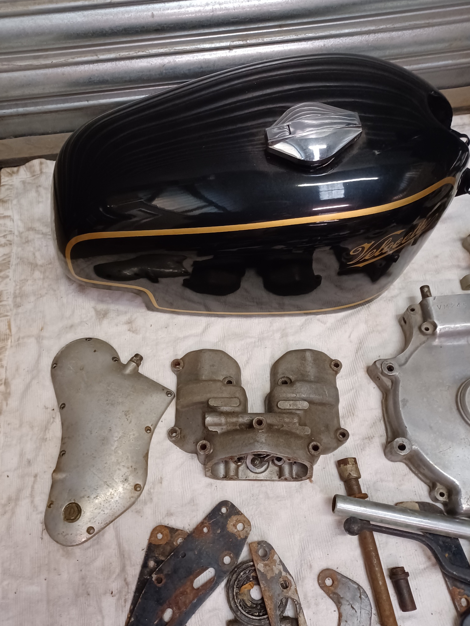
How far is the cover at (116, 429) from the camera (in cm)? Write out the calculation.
Endpoints: (90, 337), (81, 543)
True span ≈ 28.2 cm
Span in pixels = √((90 − 81)² + (543 − 337)²) = 206 px
Focal length ≈ 540 px
Depth = focal length × true span / span in pixels = 540 × 28.2 / 206 = 73.9 cm
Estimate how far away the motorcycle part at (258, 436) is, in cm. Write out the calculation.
Endpoints: (167, 432), (348, 432)
True span ≈ 24.2 cm
Span in pixels = 348 − 167 = 181 px
Depth = focal length × true span / span in pixels = 540 × 24.2 / 181 = 72.2 cm
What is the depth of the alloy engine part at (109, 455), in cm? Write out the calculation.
Endpoints: (87, 337), (77, 545)
True span ≈ 28.4 cm
Span in pixels = √((87 − 77)² + (545 − 337)²) = 208 px
Depth = focal length × true span / span in pixels = 540 × 28.4 / 208 = 73.7 cm
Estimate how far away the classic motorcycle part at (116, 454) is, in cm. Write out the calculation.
Endpoints: (85, 338), (76, 545)
True span ≈ 28.4 cm
Span in pixels = √((85 − 76)² + (545 − 338)²) = 207 px
Depth = focal length × true span / span in pixels = 540 × 28.4 / 207 = 74.1 cm
